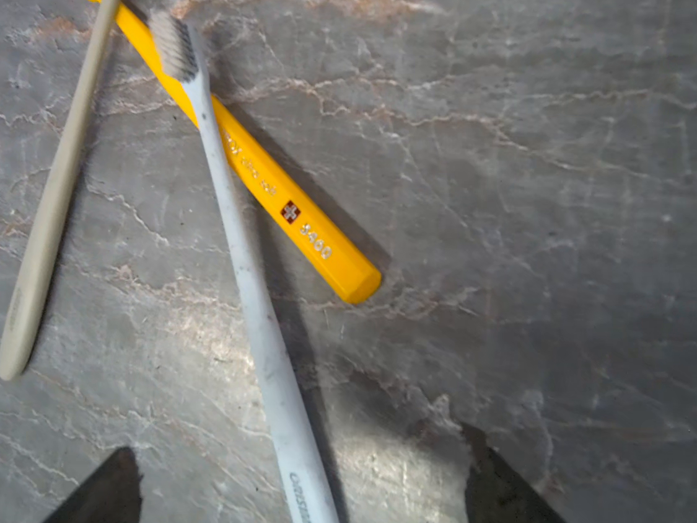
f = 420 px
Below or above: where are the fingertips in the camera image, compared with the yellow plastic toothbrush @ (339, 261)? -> The fingertips appear below the yellow plastic toothbrush @ (339, 261) in the camera image.
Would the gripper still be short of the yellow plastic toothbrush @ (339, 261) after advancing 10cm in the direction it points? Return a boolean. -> False
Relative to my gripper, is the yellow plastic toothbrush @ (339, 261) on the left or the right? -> Pretty sure it's right.
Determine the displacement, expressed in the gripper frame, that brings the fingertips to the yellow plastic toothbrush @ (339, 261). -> Shift 1.2cm to the right, 2.4cm up and 4.9cm forward.
